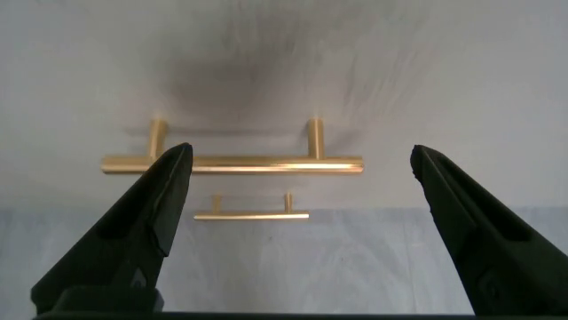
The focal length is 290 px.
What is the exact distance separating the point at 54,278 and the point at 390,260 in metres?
0.57

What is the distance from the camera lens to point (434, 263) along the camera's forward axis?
54.9 cm

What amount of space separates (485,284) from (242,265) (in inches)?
19.62

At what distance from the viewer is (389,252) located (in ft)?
1.81

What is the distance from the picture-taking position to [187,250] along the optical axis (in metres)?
0.55

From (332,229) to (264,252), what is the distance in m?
0.14

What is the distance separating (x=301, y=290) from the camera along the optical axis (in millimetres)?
527

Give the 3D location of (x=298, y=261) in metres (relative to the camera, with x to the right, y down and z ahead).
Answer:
(0.031, 0.191, 0.544)

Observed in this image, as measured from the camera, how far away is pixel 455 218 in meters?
0.10

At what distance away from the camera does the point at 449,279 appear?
54.1 cm

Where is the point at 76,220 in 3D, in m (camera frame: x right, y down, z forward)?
(-0.403, 0.119, 0.563)

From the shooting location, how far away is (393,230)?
1.865 feet

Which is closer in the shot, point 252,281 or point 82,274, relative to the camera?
point 82,274

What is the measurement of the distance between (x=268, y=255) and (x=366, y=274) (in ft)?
0.61

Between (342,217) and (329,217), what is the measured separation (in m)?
0.03

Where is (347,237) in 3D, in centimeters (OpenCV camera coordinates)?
(12.7, 15.1, 56.1)

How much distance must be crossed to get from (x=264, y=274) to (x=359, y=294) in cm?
17.7

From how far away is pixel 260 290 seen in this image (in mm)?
526

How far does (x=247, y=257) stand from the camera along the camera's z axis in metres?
0.55

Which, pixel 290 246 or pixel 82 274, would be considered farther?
pixel 290 246
